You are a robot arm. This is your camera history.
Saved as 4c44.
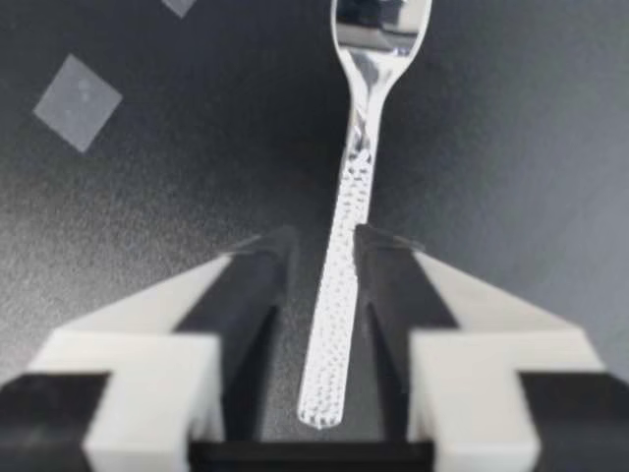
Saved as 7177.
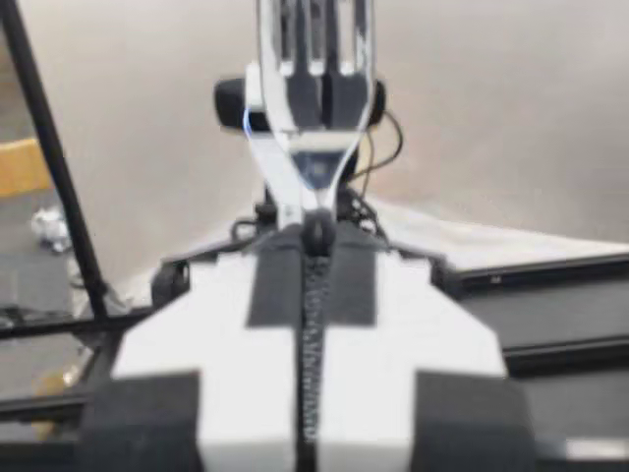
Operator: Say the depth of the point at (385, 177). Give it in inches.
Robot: 39.9
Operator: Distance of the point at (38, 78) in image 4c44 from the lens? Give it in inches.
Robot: 7.2
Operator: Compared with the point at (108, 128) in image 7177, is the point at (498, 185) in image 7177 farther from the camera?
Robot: Yes
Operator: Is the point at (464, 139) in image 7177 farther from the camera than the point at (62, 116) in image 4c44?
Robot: Yes
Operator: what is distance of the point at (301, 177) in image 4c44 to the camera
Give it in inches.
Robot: 7.5
